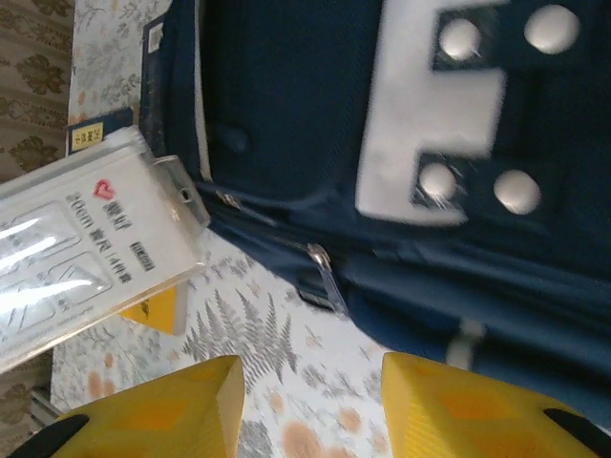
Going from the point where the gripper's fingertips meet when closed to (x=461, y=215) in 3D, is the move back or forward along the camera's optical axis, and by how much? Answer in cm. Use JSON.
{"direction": "forward", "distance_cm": 6.9}

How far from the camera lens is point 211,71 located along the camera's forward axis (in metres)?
0.243

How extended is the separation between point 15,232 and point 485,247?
0.706ft

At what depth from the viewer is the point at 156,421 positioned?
6.4 centimetres

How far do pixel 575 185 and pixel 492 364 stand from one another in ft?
0.321

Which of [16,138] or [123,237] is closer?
[123,237]

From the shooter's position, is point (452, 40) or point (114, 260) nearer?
point (452, 40)

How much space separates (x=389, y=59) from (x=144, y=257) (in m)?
0.161

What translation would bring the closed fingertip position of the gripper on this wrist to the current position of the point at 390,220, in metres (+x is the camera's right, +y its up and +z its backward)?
(0.039, 0.039, -0.089)

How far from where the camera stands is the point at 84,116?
0.573m

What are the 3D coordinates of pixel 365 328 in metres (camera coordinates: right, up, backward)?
(0.035, -0.061, -0.227)

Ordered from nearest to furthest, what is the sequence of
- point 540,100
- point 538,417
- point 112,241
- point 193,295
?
point 538,417 < point 540,100 < point 112,241 < point 193,295

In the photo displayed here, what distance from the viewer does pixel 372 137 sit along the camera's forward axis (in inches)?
7.17

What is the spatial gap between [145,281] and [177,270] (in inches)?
0.69

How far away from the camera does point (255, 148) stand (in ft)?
0.725

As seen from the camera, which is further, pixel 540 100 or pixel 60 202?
pixel 60 202

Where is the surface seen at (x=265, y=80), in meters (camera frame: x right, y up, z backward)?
(-0.025, 0.086, -0.216)

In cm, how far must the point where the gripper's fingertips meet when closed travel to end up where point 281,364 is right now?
25.1

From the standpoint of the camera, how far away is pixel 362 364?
0.283 m

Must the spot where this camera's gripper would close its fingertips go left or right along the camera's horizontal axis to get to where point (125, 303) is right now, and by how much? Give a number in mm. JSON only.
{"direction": "left", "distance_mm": 102}

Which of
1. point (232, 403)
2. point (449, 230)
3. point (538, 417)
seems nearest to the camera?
point (538, 417)

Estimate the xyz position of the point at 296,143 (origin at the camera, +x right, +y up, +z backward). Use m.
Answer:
(-0.007, 0.047, -0.204)

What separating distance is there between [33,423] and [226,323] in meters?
0.527

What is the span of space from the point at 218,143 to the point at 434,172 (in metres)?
0.137

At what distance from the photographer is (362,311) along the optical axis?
222 millimetres

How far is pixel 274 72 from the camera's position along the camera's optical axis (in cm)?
21.2

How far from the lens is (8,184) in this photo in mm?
177
